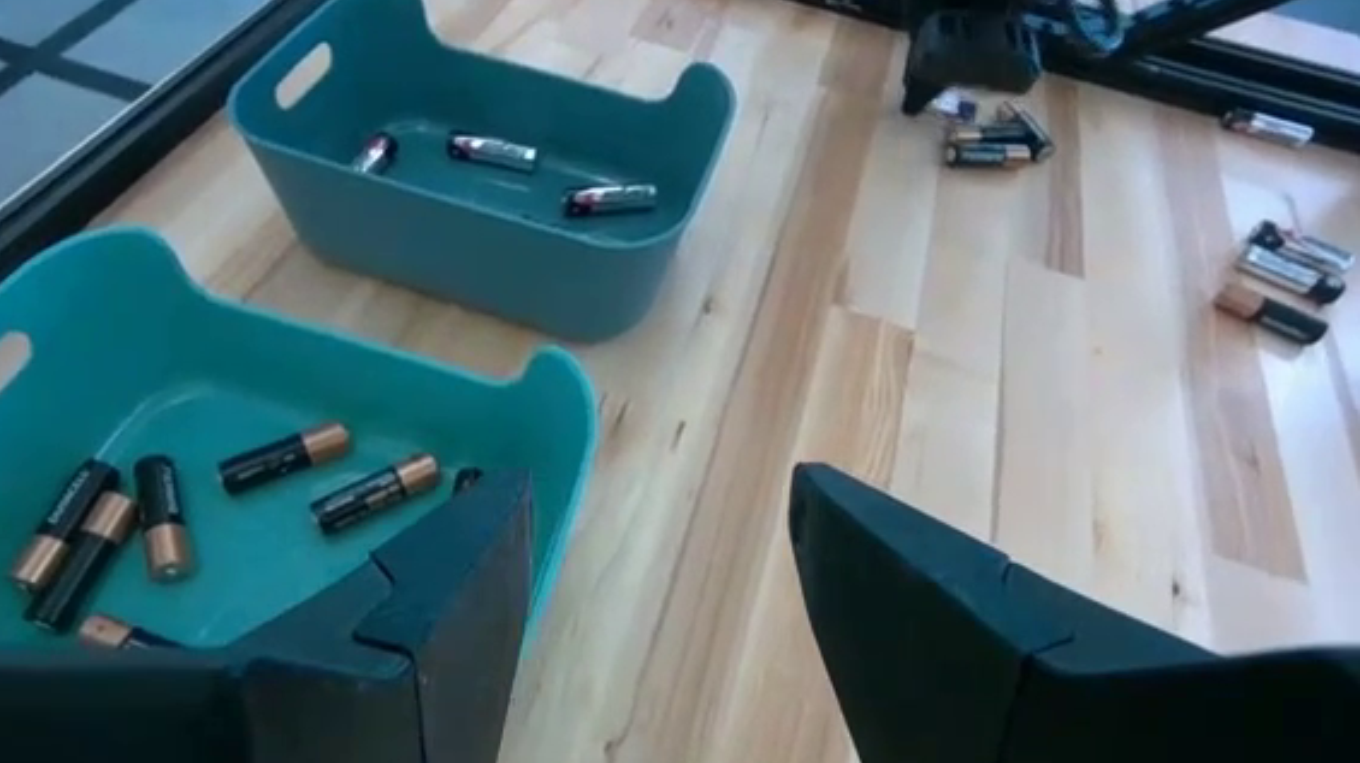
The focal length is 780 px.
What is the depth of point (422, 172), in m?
0.427
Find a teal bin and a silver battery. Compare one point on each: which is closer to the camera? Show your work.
Teal bin: at (448, 227), depth ≈ 32.0 cm
Silver battery: at (1245, 121), depth ≈ 53.0 cm
Compare the depths: 32.0 < 53.0
Closer: teal bin
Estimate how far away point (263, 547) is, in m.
0.292
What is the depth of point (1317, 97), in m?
0.552
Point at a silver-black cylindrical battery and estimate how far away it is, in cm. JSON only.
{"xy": [1260, 263], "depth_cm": 44.2}
